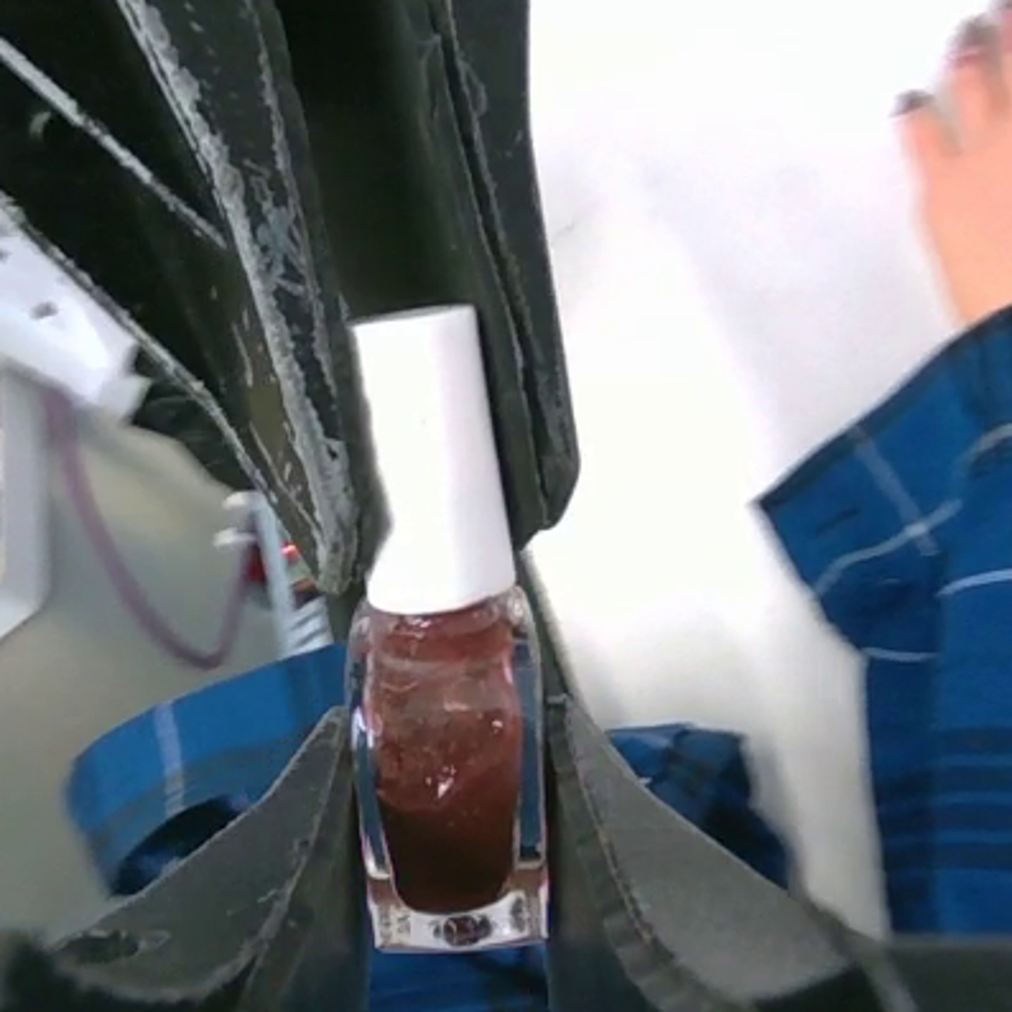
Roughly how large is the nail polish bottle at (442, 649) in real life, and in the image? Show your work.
Physical size ~ 6.7 cm
Endpoints: (421, 311), (461, 949)
Apparent size = sqrt((461 - 421)**2 + (949 - 311)**2) = 639 px
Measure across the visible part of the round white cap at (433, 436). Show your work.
Physical size ~ 3.1 cm
Endpoints: (427, 310), (442, 613)
Apparent size = sqrt((442 - 427)**2 + (613 - 310)**2) = 303 px
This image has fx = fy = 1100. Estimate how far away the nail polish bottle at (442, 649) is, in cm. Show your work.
Distance from the camera = focal length * physical size / apparent size = 1100 * 6.7 / 639 = 11.5 cm
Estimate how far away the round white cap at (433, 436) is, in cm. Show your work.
Distance from the camera = focal length * physical size / apparent size = 1100 * 3.1 / 303 = 11.3 cm
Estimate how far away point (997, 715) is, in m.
0.297
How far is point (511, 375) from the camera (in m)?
0.114
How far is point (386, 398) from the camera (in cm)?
11.0
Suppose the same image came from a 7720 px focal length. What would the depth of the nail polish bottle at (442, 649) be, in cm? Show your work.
Distance from the camera = focal length * physical size / apparent size = 7720 * 6.7 / 639 = 80.9 cm
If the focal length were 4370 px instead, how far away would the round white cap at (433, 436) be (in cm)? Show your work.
Distance from the camera = focal length * physical size / apparent size = 4370 * 3.1 / 303 = 44.7 cm
